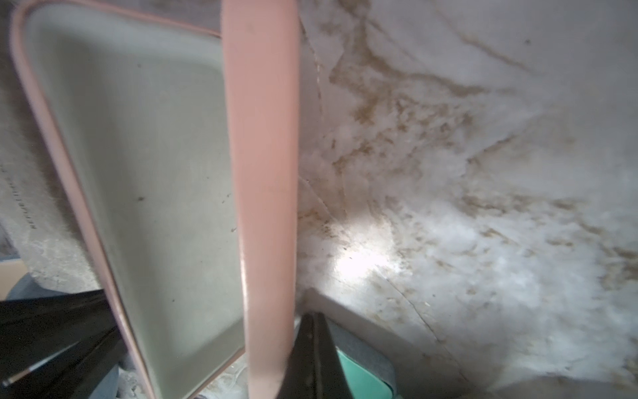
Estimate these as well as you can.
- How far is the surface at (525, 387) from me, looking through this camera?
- around 5.0in
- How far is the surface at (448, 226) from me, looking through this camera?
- around 4.2in
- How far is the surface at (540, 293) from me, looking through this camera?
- around 4.2in
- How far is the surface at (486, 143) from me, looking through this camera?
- around 3.6in
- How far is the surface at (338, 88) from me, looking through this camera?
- around 3.9in
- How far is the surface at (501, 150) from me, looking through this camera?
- around 3.6in
